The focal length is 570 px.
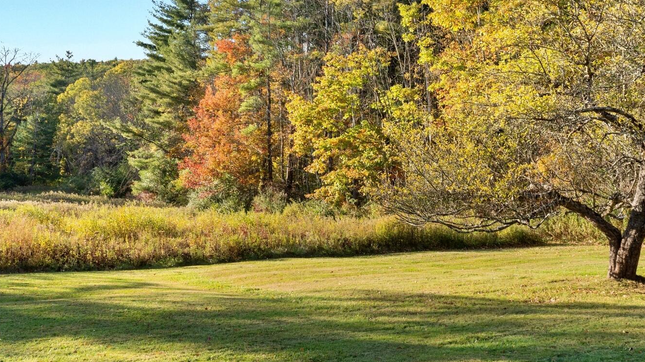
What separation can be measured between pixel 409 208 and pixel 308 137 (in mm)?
15145

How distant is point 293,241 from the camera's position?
19.3 meters

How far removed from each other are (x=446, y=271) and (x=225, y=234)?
766cm

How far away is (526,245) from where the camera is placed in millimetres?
20498

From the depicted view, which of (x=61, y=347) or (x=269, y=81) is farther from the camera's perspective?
(x=269, y=81)

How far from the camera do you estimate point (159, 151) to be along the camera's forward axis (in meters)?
37.6

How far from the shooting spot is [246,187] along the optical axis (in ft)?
101

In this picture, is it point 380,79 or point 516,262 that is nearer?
point 516,262

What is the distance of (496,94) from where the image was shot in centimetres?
1158

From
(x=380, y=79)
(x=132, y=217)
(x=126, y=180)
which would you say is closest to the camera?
(x=132, y=217)

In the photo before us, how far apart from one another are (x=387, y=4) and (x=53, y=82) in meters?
46.4

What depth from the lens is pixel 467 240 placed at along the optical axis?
20.5 m

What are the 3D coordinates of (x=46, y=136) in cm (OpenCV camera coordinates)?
(-2443, -408, 5149)

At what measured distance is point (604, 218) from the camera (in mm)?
11751

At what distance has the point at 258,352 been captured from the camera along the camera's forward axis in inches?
273

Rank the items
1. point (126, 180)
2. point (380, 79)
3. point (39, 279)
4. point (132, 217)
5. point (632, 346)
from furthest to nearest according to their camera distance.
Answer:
point (126, 180) > point (380, 79) > point (132, 217) > point (39, 279) > point (632, 346)

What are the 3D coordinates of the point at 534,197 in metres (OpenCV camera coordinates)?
(4.00, 0.29, 10.69)

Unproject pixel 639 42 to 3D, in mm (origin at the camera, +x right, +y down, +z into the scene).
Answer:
(5525, -2422, 9588)

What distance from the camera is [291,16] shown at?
3261 centimetres

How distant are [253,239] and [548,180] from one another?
10255 millimetres

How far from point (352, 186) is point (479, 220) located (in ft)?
47.7

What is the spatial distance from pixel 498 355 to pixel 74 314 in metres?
6.36

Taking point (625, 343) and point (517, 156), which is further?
point (517, 156)
